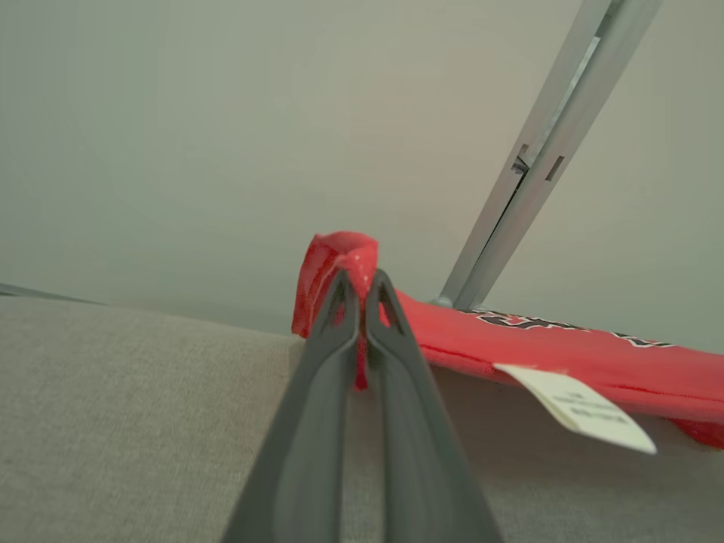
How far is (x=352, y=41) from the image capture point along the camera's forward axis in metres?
0.391

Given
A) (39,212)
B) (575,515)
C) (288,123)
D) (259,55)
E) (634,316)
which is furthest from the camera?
(634,316)

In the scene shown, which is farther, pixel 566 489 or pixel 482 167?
pixel 482 167

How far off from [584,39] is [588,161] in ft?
0.472

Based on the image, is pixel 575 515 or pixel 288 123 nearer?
pixel 575 515

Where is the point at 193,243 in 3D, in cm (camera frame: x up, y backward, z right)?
(4.1, -53.6, -25.0)

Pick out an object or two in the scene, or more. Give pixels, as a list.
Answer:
- white tag (575, 407)
- garment (584, 355)

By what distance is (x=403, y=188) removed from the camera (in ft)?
1.597

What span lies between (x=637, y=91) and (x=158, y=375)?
56.5cm

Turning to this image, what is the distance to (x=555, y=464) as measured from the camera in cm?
28.0

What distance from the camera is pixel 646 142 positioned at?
1.479ft

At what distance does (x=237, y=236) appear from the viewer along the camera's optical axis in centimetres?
52.8

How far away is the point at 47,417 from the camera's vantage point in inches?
8.06

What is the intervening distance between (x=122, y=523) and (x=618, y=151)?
1.935 ft

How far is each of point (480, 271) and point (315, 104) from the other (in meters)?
0.335

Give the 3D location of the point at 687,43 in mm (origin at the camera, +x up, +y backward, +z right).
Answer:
(251, -389, 359)

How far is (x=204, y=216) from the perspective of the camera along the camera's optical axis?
0.510m

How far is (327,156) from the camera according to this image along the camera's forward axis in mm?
462
